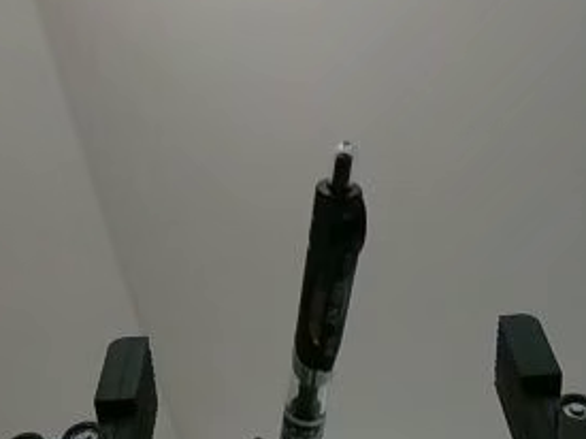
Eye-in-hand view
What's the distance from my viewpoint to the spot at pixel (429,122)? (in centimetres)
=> Along the camera's viewing axis, the spot at pixel (429,122) is 63.0 centimeters out.
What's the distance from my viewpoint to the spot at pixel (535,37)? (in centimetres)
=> Along the camera's viewing axis, the spot at pixel (535,37) is 53.9 centimeters out.
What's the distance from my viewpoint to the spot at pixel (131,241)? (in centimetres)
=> Along the camera's viewing axis, the spot at pixel (131,241) is 102.6 centimeters out.
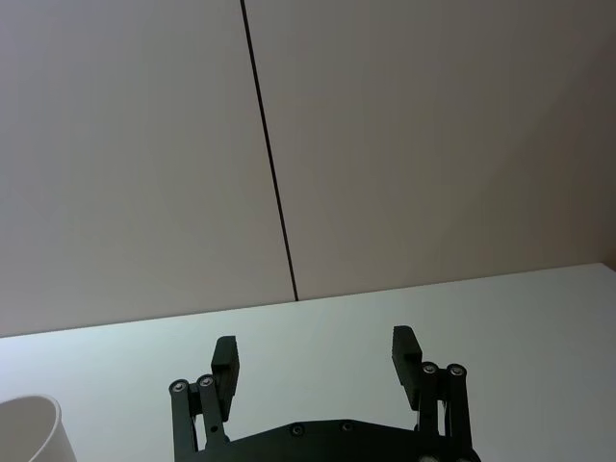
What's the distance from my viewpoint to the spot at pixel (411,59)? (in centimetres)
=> Along the camera's viewing axis, the spot at pixel (411,59) is 41.0 centimeters out.
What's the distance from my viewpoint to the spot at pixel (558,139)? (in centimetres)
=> Along the camera's viewing axis, the spot at pixel (558,139) is 44.2 centimeters out.
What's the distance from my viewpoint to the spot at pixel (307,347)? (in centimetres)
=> Along the camera's viewing axis, the spot at pixel (307,347) is 46.0 centimeters out.
